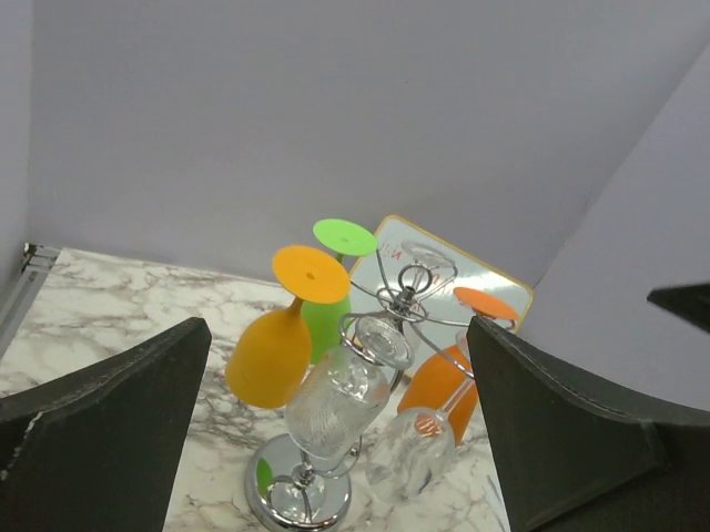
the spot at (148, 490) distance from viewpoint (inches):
4.1
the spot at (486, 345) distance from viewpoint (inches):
5.2
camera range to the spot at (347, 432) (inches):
14.0
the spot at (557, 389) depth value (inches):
3.4
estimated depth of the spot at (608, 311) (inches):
40.6
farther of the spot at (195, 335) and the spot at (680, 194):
spot at (680, 194)
